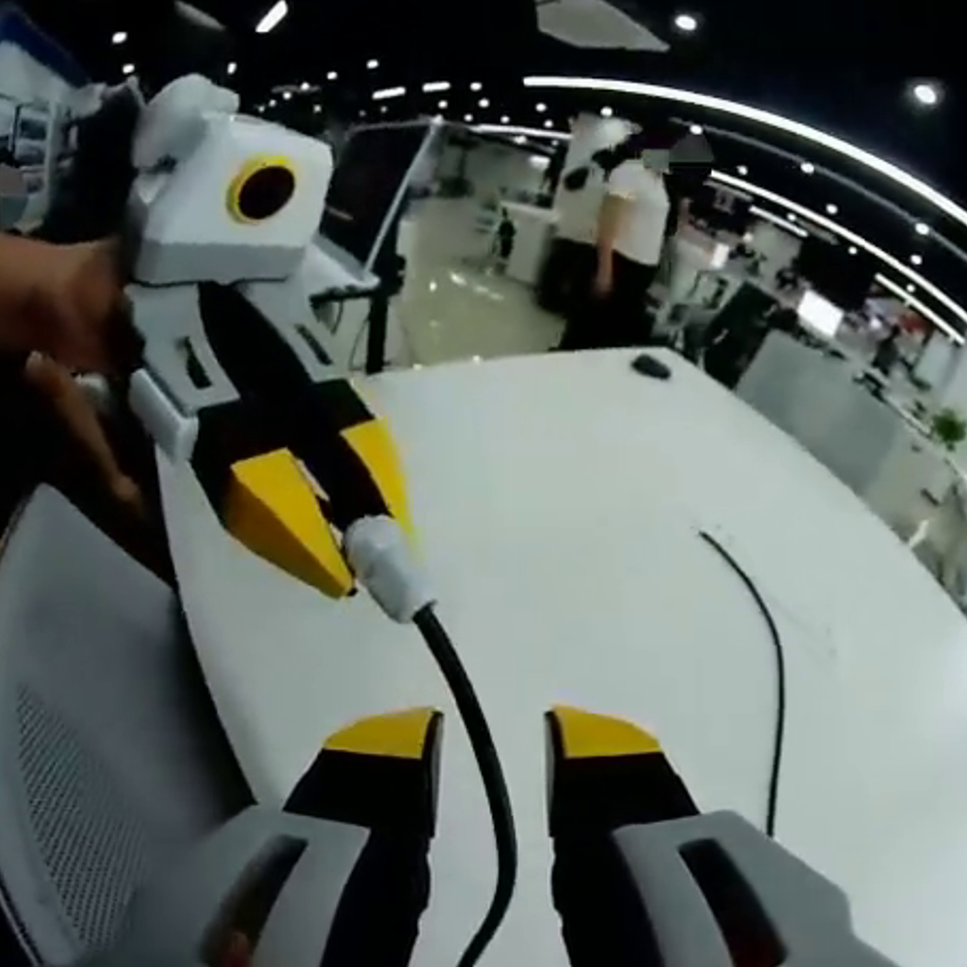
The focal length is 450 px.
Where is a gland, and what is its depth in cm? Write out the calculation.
Location: (378, 563)
Edge pixels: (363, 520), (410, 623)
Apparent size = sqrt((410 - 363)^2 + (623 - 520)^2) = 113 px
True size ≈ 3.2 cm
Distance from the camera = focal length * true size / apparent size = 450 * 3.2 / 113 = 12.7 cm
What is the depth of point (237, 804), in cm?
22.1
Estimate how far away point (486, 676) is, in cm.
34.2
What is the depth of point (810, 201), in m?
3.717
